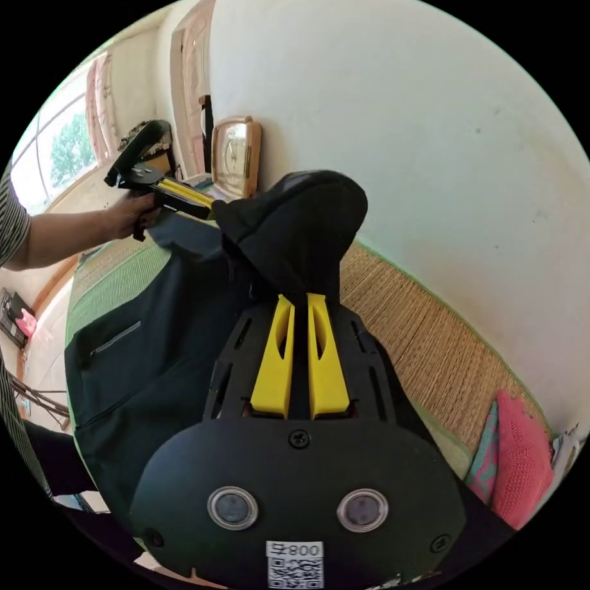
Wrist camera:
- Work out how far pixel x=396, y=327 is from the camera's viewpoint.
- Roughly 13.6 inches from the viewpoint.
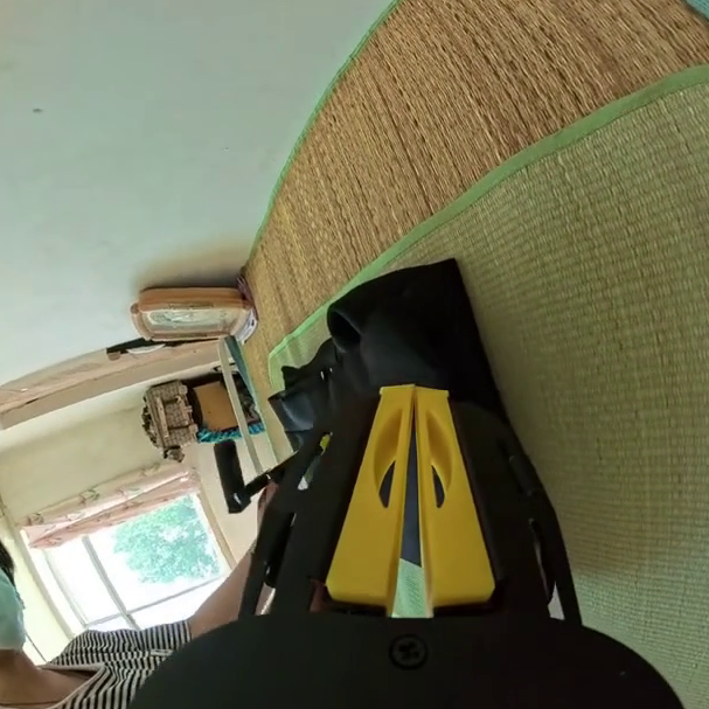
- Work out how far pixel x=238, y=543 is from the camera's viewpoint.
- Roughly 116.8 inches from the viewpoint.
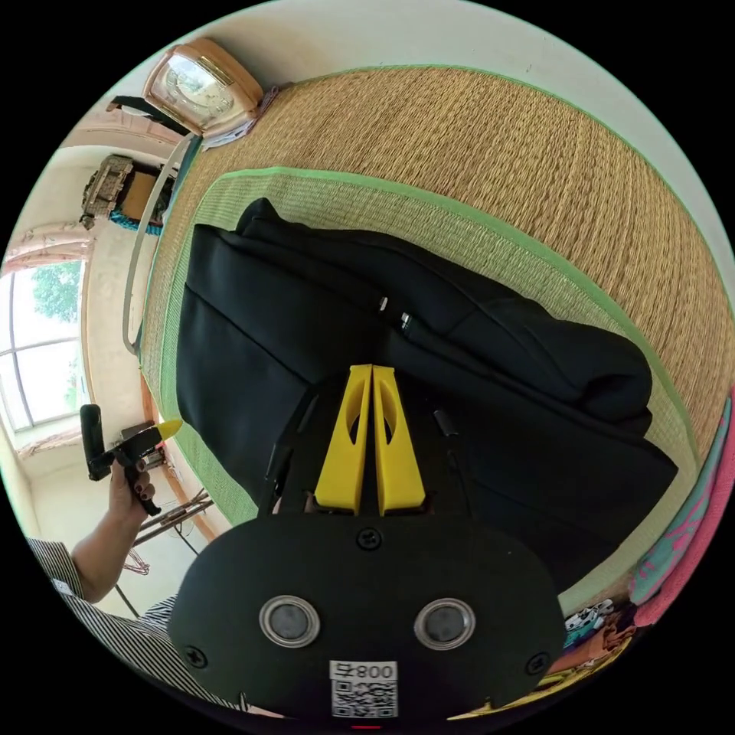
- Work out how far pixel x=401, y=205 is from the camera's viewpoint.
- Roughly 6.5 inches from the viewpoint.
